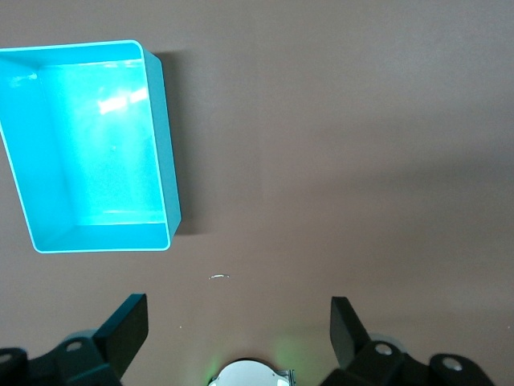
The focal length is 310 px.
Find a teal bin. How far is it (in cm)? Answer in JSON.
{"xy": [84, 126], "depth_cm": 56.8}
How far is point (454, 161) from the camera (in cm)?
55.6
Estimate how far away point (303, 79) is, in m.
0.527
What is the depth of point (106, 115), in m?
0.560
